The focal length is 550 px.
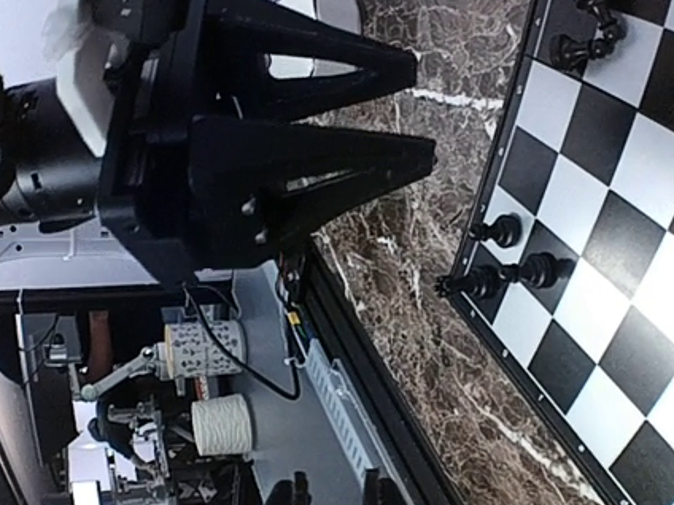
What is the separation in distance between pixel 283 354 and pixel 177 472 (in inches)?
123.48

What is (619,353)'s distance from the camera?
189 millimetres

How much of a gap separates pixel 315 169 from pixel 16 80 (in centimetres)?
64.6

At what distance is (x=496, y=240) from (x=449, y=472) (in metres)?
0.173

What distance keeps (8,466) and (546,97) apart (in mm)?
5836

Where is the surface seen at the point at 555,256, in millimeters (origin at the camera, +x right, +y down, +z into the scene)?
(94, 2, 221)

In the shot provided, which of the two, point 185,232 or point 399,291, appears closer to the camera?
point 185,232

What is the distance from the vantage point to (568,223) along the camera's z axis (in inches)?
8.36

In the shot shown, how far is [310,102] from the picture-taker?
0.704ft

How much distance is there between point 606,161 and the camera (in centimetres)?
19.1

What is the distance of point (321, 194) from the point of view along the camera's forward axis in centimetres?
18.8

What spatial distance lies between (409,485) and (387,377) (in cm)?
8.5

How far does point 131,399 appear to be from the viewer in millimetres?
3313

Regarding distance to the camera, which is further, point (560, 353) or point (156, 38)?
point (560, 353)

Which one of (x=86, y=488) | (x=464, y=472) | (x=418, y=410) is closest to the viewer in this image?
(x=464, y=472)

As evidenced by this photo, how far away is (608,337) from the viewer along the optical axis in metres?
0.195

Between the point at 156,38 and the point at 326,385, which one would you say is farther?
the point at 326,385

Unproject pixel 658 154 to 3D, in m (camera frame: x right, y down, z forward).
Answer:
(0.114, -0.033, 0.168)

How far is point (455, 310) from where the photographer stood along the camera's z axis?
0.963 feet

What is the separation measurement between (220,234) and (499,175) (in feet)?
0.471

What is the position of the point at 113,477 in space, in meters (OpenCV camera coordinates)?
(-1.444, 1.477, 3.151)

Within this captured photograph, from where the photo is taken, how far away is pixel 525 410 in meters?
0.265

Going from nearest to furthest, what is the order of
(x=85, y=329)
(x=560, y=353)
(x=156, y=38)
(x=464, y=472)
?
(x=156, y=38) → (x=560, y=353) → (x=464, y=472) → (x=85, y=329)
